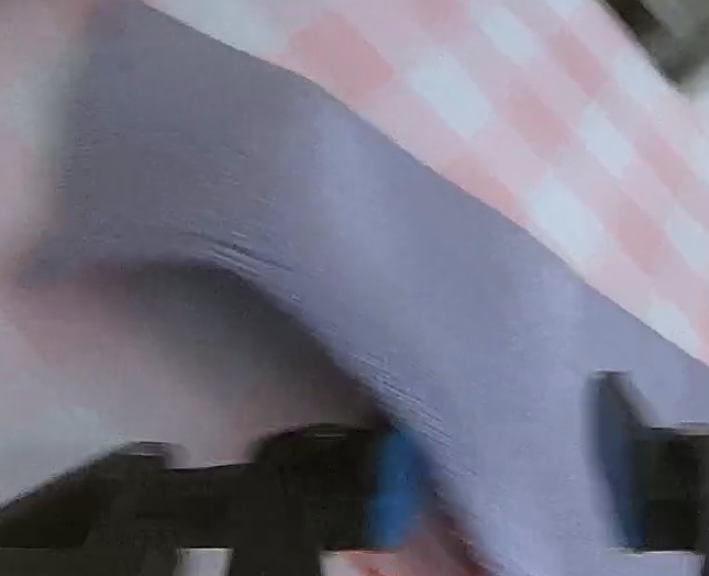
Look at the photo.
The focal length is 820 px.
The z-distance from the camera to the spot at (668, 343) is 0.246 m.
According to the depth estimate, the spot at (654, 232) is 0.271 m from the camera.
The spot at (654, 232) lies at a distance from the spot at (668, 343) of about 0.045 m.
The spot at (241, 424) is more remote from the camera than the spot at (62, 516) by 0.066 m.
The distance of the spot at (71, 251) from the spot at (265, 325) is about 0.041 m.
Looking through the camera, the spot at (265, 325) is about 0.163 m away.
